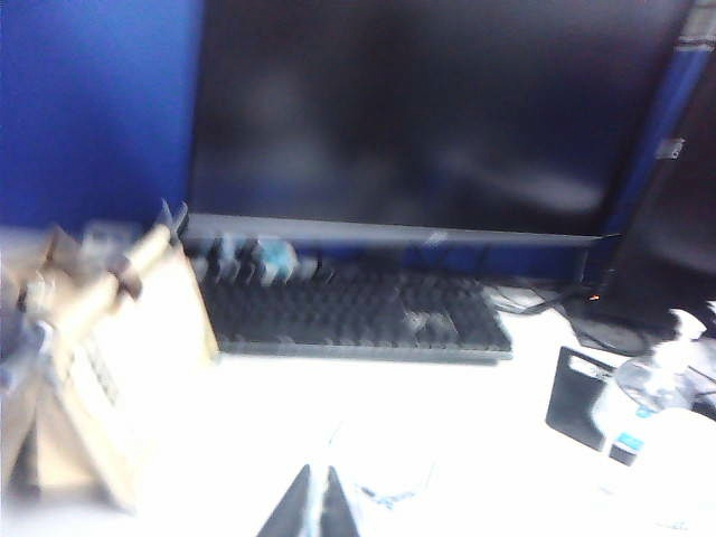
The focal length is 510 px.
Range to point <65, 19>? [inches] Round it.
Maybe 22 inches.
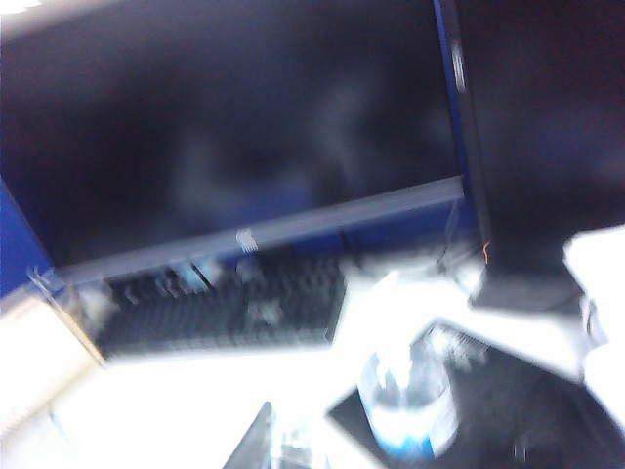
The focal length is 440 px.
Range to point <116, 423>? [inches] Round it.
Maybe 23 inches.
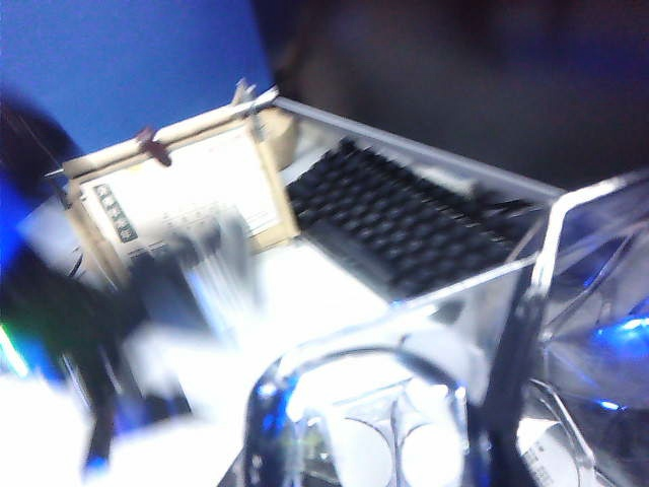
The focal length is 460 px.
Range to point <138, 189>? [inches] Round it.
Maybe 17 inches.
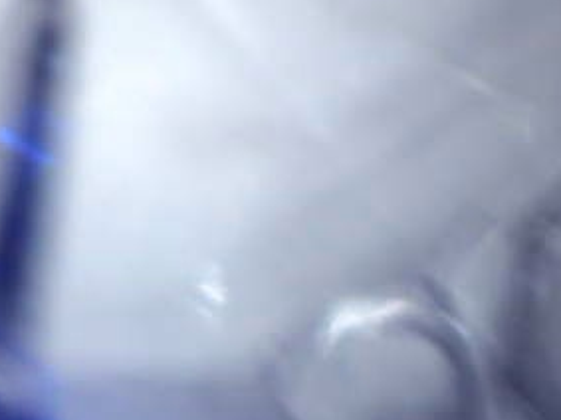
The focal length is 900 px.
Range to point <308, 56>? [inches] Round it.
Maybe 6 inches.
